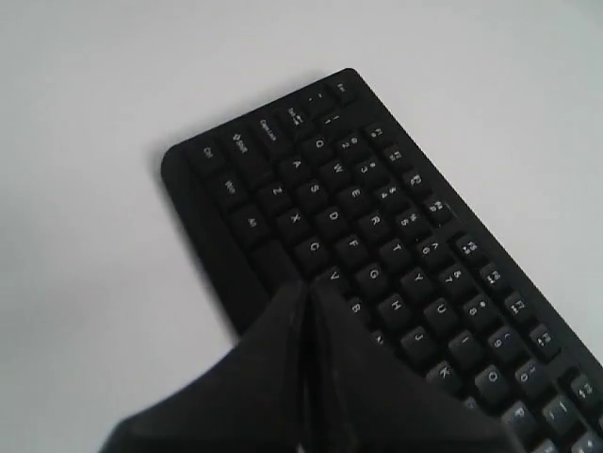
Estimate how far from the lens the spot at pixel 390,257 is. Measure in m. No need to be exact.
Roughly 0.25 metres from the viewpoint.
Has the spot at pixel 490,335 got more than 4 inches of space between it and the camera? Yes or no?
yes
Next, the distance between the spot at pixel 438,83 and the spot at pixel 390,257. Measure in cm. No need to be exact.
Estimated: 16 centimetres.
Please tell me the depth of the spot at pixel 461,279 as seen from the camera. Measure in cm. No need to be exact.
I'd estimate 24 centimetres.
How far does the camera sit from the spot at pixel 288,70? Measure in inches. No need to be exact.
Approximately 13 inches.
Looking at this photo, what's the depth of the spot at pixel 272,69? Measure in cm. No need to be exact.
It's 32 centimetres away.
